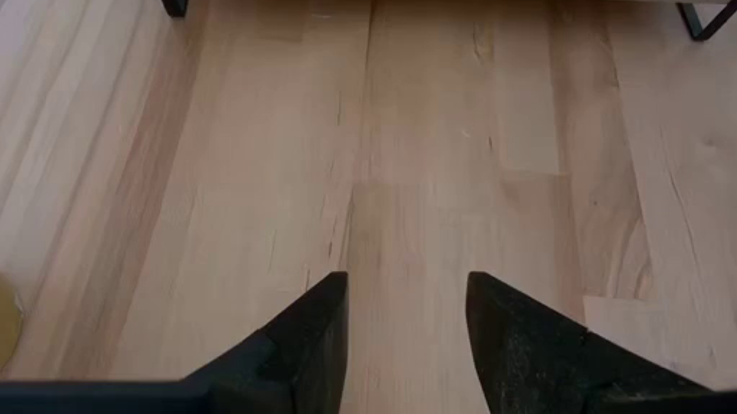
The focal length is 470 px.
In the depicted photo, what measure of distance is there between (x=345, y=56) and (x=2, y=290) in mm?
244

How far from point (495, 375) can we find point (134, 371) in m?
0.21

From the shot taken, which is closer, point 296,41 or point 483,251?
point 483,251

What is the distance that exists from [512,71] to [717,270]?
0.18 m

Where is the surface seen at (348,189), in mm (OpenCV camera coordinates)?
(-12, -11, 289)

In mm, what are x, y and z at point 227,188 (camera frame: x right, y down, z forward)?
(-85, -11, 283)

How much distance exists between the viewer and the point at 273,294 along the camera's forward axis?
0.26 m

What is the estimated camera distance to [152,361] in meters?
0.24

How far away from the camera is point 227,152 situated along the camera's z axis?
0.961ft

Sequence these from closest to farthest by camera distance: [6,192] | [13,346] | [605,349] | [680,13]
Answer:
[605,349]
[13,346]
[6,192]
[680,13]

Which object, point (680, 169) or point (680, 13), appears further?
point (680, 13)

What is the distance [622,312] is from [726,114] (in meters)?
0.18

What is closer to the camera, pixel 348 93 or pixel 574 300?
pixel 574 300

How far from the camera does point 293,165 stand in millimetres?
292

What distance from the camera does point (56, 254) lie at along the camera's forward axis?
25.8cm

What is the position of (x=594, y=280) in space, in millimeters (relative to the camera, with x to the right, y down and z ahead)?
(135, 44, 275)

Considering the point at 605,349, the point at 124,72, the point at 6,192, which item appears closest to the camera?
the point at 605,349

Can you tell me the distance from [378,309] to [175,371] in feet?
0.36

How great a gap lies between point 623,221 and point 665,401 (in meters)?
0.28

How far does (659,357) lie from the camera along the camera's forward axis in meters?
0.26

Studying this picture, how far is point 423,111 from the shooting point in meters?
0.32

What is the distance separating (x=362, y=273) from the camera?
0.27 metres

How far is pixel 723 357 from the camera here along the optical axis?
10.30 inches
